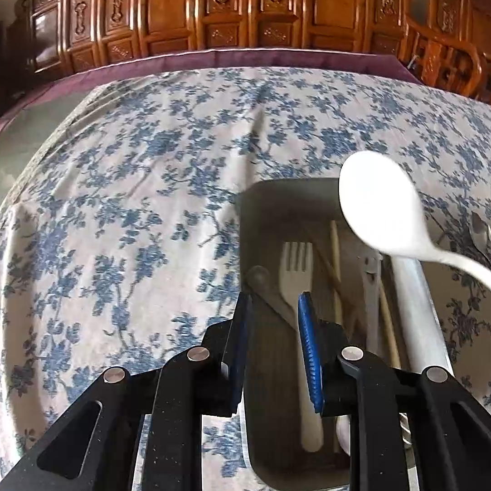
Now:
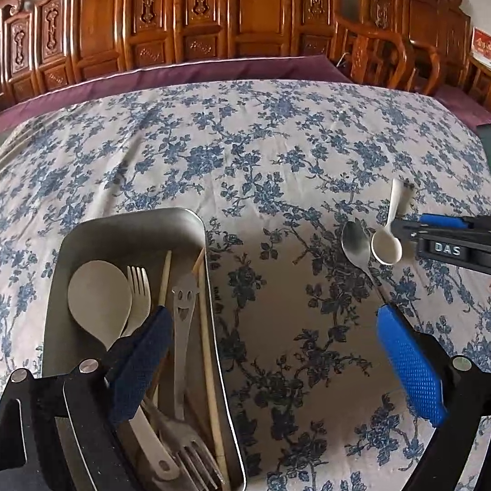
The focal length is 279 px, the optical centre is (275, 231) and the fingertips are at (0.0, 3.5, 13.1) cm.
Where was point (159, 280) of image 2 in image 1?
[330, 247]
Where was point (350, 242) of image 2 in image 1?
[474, 230]
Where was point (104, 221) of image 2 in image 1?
[282, 183]
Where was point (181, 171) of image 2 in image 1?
[319, 149]
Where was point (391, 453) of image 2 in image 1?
out of view
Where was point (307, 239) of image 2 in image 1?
[442, 223]
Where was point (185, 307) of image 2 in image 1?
[372, 271]
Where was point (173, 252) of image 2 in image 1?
[339, 222]
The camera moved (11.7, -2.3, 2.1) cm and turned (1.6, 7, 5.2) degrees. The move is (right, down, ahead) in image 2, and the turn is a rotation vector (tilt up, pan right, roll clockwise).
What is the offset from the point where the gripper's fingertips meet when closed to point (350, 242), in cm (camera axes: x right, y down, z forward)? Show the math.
Same point in image 1: (474, 230)
Lens distortion: too large to triangulate
Depth by eye ≈ 26.5 cm
Right of the camera ≈ 7.3 cm
Down from the camera ≈ 1.0 cm
Offset = (right, down, depth) - fingertips = (7.3, 1.0, 26.5) - (0.0, 3.5, 13.1) = (7.3, -2.5, 13.4) cm
Would closing now pinch that exact spot? no
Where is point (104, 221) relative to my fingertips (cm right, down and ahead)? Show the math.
Same point in image 1: (282, 183)
Lens distortion: too large to triangulate
Depth by eye ≈ 19.4 cm
Right of the camera ≈ -13.7 cm
Down from the camera ≈ -0.8 cm
Offset = (right, down, depth) - fingertips = (-13.7, -0.8, 19.4) - (0.0, 3.5, 13.1) = (-13.7, -4.3, 6.3) cm
Would closing now pinch that exact spot? no
